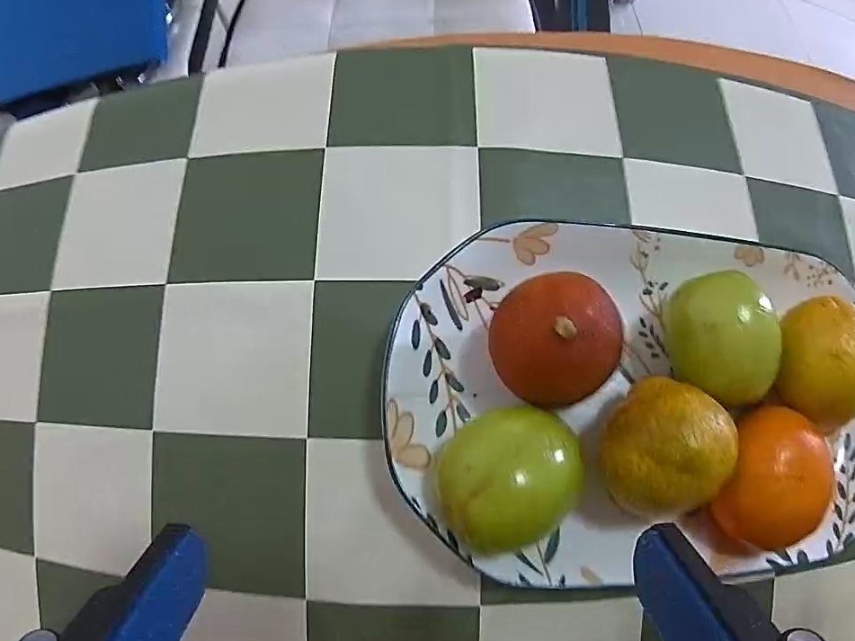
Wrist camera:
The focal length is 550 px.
Prompt: What would you say the width of the green apple seen at (511, 471) is?
Response: 5.4 cm

Prompt: Please tell me the depth of the yellow fruit seen at (671, 442) as seen from the camera.
Response: 18.7 cm

Prompt: how far is the small orange seen at (775, 499) from the patterned plate seen at (440, 381) in real life
Response: 15.4 cm

Prompt: How far apart, point to point, are the yellow fruit seen at (671, 442) and the green apple seen at (511, 471)?
Response: 6.1 cm

Prompt: From the camera, how far is the patterned plate?
Response: 24.1 cm

